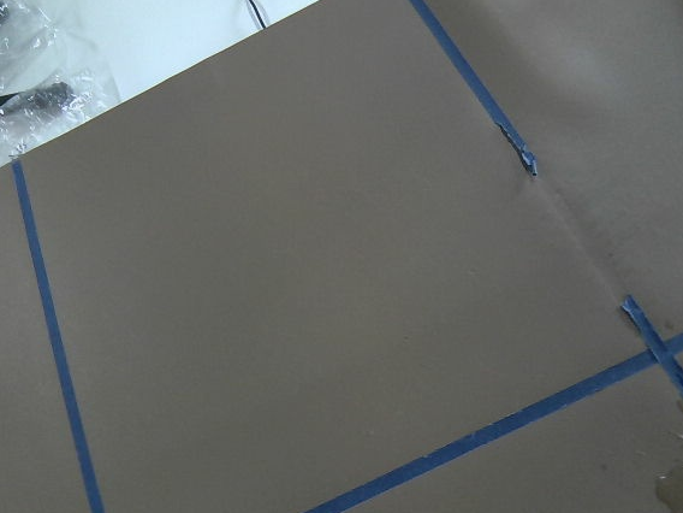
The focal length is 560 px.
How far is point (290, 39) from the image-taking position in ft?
1.682

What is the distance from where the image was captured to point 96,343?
44.7 centimetres

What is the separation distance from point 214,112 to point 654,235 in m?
0.366

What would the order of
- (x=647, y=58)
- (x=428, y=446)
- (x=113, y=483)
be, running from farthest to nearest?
(x=647, y=58)
(x=113, y=483)
(x=428, y=446)

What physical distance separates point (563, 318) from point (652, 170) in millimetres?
128

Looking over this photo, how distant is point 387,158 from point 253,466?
256 mm

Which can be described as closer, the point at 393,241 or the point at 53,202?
the point at 393,241

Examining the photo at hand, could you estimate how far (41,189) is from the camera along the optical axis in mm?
511

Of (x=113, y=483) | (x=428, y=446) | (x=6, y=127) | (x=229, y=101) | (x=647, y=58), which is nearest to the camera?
(x=428, y=446)

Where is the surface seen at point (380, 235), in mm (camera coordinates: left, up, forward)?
(-30, 16, 432)

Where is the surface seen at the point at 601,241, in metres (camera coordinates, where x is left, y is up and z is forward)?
(-0.183, 0.010, 0.398)

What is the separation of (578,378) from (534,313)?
51 mm

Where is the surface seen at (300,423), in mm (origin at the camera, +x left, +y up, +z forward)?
(30, -119, 395)

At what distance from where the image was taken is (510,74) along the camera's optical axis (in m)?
0.458

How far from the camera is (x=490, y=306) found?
39.7 cm

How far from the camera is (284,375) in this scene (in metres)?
0.409

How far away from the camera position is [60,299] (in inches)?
18.43

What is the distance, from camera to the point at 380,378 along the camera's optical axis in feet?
1.295

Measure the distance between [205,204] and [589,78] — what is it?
32.3 centimetres

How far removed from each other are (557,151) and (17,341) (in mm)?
462

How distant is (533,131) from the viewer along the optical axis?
437 mm

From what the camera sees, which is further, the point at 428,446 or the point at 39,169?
the point at 39,169
